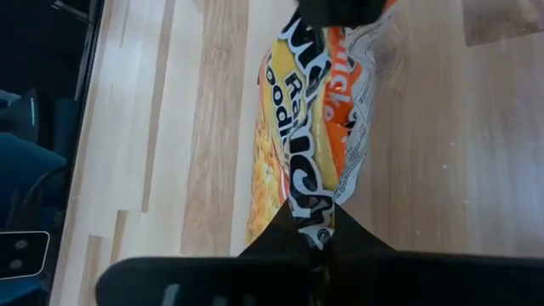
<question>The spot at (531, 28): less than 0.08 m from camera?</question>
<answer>Nope</answer>
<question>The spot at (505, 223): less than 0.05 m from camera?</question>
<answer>Nope</answer>
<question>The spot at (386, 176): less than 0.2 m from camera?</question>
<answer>Yep</answer>
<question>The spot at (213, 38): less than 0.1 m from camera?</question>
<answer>Nope</answer>
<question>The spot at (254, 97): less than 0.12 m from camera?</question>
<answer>Nope</answer>
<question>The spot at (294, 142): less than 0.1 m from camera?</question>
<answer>Yep</answer>
